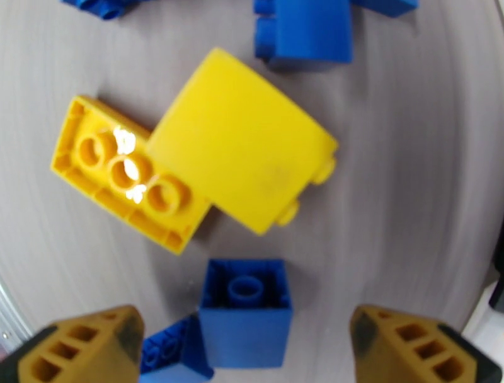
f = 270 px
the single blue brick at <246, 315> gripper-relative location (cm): 0.4 left, 1.2 up, 0.5 back
